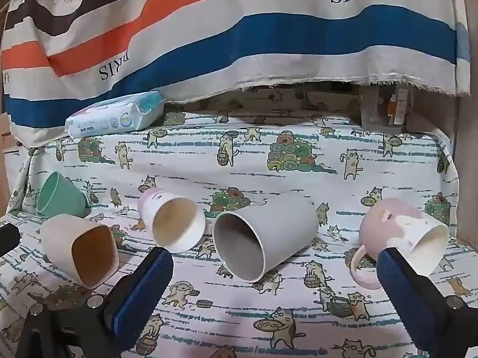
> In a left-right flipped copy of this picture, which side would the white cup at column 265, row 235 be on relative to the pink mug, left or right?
right
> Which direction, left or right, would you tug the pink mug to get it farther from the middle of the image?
right
